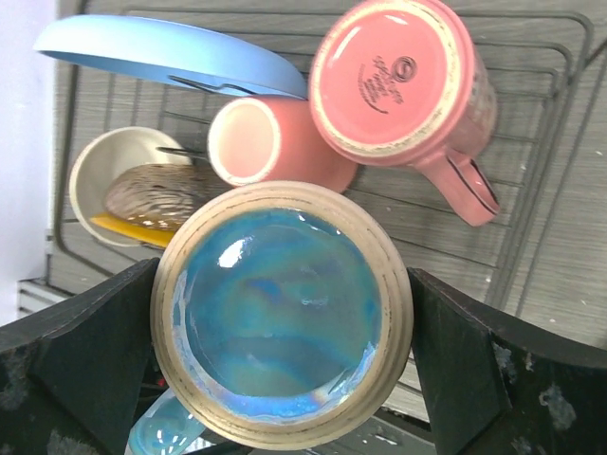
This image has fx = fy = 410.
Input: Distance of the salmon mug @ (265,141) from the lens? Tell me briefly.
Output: Maybe 26.0 cm.
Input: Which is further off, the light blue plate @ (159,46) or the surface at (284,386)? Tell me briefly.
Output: Looks like the light blue plate @ (159,46).
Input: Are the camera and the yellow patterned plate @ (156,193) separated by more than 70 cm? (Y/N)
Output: N
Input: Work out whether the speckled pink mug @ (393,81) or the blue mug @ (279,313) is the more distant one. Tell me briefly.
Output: The speckled pink mug.
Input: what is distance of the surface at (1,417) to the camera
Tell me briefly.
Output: Its depth is about 6.2 cm.
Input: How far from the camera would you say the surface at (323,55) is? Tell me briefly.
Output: Roughly 22.1 cm from the viewpoint.
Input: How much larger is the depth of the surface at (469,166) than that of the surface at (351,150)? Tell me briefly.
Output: My estimate is 4.5 cm.
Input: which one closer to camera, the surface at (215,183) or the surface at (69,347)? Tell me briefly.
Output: The surface at (69,347) is closest.
